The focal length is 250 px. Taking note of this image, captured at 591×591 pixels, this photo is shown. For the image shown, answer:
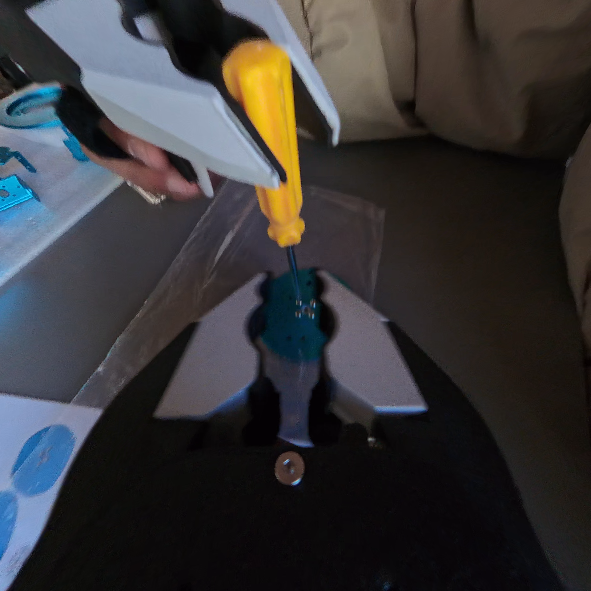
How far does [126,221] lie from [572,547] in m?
0.386

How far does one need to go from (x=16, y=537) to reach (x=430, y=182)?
1.338 feet

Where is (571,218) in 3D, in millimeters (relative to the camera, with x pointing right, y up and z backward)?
(239, 67, -215)

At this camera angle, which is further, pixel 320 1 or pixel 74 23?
pixel 320 1

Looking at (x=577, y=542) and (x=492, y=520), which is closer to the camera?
(x=492, y=520)

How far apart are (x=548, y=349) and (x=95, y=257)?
370mm

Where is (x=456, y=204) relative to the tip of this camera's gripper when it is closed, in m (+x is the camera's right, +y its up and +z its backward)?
(0.161, 0.077, -0.096)

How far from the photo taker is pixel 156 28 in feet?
0.318

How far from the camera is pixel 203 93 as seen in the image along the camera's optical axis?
6.6cm

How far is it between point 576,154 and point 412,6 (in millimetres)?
188

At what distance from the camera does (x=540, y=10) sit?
0.579ft

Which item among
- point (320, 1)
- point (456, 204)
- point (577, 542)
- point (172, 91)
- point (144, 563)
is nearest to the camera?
point (144, 563)

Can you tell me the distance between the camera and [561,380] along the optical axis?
166 millimetres

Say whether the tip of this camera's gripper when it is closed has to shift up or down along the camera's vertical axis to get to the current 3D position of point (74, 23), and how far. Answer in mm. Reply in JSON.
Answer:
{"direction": "up", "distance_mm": 69}

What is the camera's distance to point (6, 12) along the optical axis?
0.077m

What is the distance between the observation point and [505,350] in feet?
0.578

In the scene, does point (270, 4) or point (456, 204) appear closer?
point (270, 4)

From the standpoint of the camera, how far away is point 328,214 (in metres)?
0.243

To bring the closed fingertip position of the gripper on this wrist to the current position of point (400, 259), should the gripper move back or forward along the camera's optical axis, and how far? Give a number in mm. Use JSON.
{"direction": "forward", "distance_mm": 64}

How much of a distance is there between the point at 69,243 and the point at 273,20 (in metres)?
0.259

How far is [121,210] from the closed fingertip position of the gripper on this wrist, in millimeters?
214

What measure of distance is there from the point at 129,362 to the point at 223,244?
0.390 feet

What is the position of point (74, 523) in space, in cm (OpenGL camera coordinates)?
(-4.0, -4.2, -4.5)

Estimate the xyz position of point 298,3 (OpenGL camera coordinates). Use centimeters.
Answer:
(0.2, 23.2, -19.7)

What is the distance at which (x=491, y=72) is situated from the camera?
214mm

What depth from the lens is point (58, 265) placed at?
0.717ft

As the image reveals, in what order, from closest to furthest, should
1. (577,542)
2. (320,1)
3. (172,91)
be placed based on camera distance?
(172,91), (577,542), (320,1)
